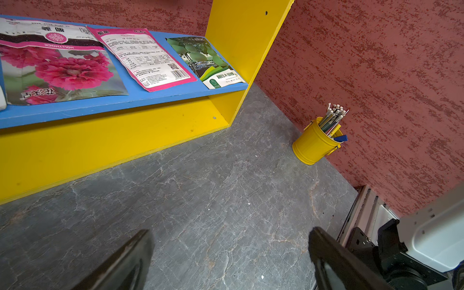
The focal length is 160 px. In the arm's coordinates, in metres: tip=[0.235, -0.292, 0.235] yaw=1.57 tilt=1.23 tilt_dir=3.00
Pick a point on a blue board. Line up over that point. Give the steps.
Blue board: at (75, 109)
Spot straight below the gripper: (176, 275)
Error right in the picture ≈ -0.167 m
Error up in the picture ≈ 0.133 m
Picture right, in the arm's axes = (cos(yaw), sin(yaw)) = (cos(1.57), sin(1.57)) = (0.001, 1.000)
Picture up, in the arm's axes = (-sin(yaw), cos(yaw)) = (-1.000, 0.001)
Move = error right * picture right + error up * picture up = -0.167 * (0.001, 1.000) + 0.133 * (-1.000, 0.001) = (-0.133, -0.167) m
Target = tip + move = (0.235, -0.292) + (-0.133, -0.167) = (0.102, -0.459) m
Distance to move = sqrt((-0.133)^2 + (-0.167)^2) = 0.213 m
Already lined up (within 0.02 m)? 0.213 >= 0.02, so no
